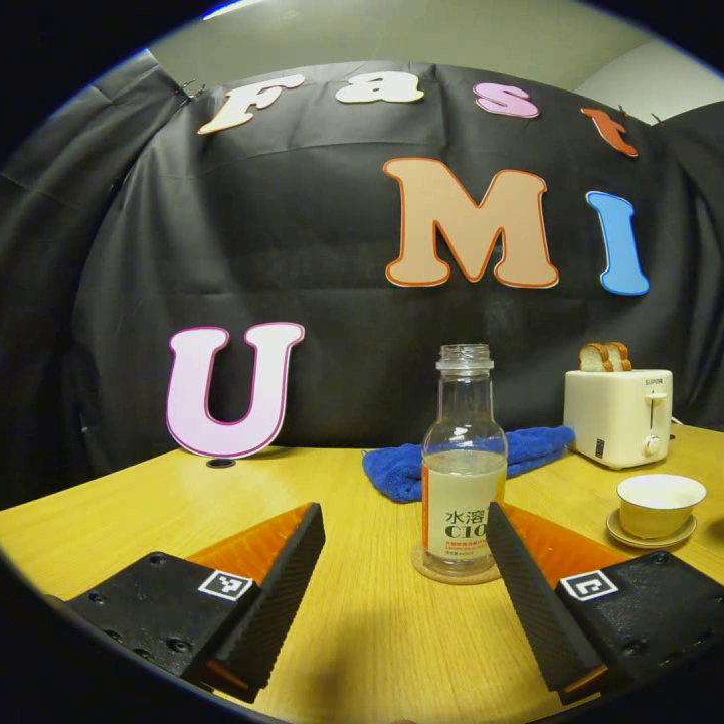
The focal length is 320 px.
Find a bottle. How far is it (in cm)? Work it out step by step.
Location: (464, 445)
Edges: (422, 460), (506, 460)
Apparent span = 506 - 422 = 84 px
True span ≈ 5.2 cm
Distance = focal length · true span / apparent span = 320 · 5.2 / 84 = 19.8 cm
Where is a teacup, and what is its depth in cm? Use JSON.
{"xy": [661, 496], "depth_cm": 19.0}
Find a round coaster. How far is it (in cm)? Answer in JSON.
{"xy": [491, 574], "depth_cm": 18.2}
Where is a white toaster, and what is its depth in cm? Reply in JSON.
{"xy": [615, 400], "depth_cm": 37.6}
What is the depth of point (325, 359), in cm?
57.7
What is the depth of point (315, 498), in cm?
35.2
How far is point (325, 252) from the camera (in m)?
0.553
